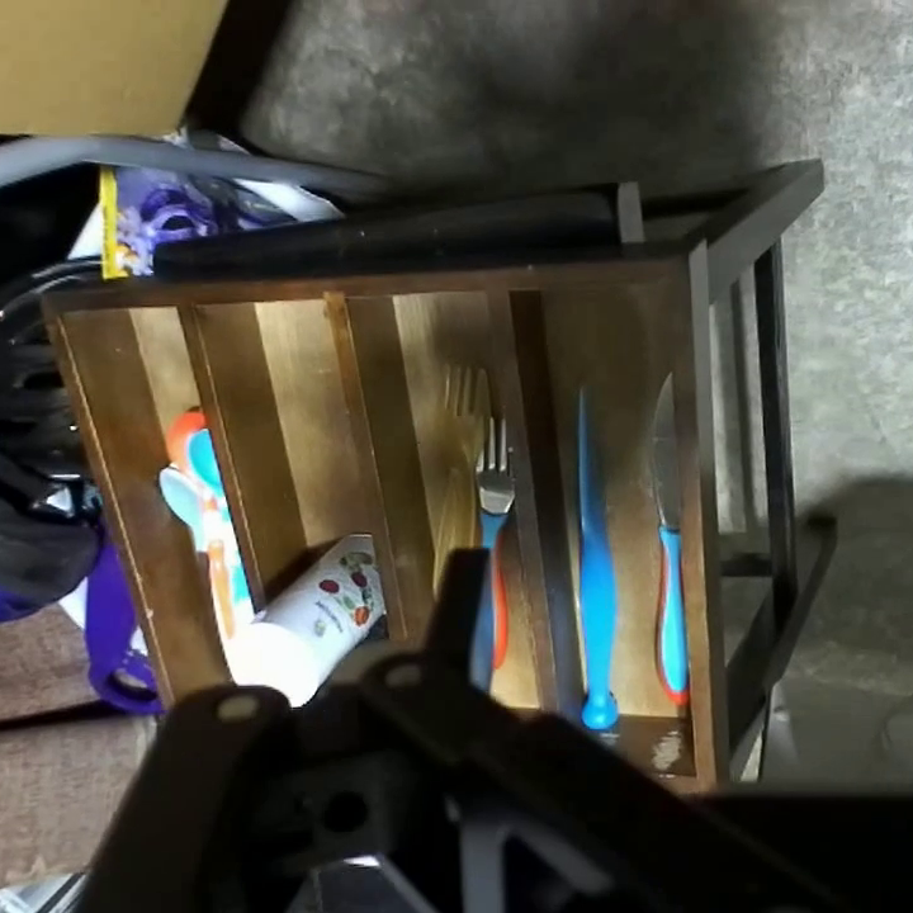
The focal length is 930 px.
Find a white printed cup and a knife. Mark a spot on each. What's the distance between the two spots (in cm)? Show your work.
White printed cup: pixel (304, 632), depth ≈ 40.2 cm
Knife: pixel (665, 445), depth ≈ 39.6 cm
Gap in the image plane ≈ 17.5 cm
Depth gap = 40.2 − 39.6 = 0.6 cm
Total distance = √(gap in the image plane² + depth gap²) = √(17.5² + 0.6²) = 17.5 cm
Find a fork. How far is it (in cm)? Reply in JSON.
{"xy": [496, 490], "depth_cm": 41.5}
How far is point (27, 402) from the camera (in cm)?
84.8
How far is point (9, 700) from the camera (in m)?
0.995
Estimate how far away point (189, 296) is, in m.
0.388
